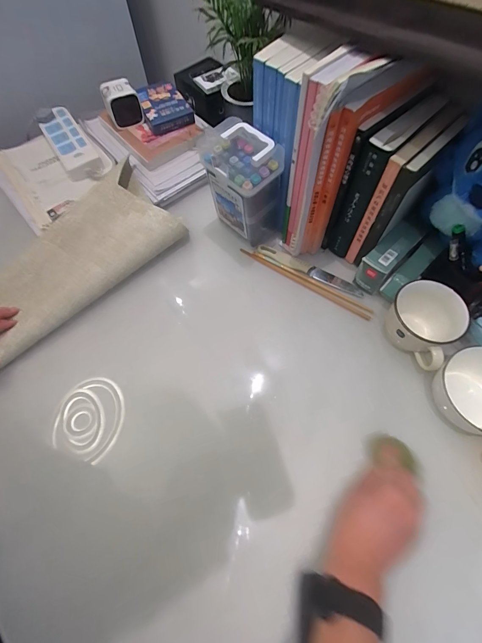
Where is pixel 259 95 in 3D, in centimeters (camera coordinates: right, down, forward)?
(2.6, -31.4, 43.3)

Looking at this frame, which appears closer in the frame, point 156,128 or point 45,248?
point 45,248

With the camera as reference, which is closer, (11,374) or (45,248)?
(11,374)

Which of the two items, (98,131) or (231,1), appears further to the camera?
(98,131)

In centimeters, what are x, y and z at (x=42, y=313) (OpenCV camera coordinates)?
(-32.8, -1.4, 51.6)

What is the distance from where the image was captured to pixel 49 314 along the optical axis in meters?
0.515

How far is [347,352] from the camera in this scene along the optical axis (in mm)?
527

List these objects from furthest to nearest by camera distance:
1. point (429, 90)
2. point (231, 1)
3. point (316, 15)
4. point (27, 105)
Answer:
point (27, 105)
point (231, 1)
point (429, 90)
point (316, 15)

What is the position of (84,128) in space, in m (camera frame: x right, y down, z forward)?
(-0.363, -0.449, 0.723)

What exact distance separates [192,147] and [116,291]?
361 millimetres

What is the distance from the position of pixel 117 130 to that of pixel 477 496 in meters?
0.930

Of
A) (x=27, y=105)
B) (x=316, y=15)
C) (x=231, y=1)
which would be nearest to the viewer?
(x=316, y=15)

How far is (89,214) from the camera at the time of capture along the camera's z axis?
57.8 cm

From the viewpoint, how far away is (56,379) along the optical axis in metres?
0.518

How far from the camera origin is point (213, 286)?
0.588 m

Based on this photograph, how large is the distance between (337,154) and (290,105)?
9.3cm

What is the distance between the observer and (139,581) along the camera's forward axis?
39.9cm

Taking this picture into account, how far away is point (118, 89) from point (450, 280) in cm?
72.7

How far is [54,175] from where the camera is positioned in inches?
26.65

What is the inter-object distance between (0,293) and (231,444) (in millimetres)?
472

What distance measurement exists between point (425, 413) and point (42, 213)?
0.786 meters

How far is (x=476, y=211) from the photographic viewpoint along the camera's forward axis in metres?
0.386

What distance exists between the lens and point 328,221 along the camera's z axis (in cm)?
52.1
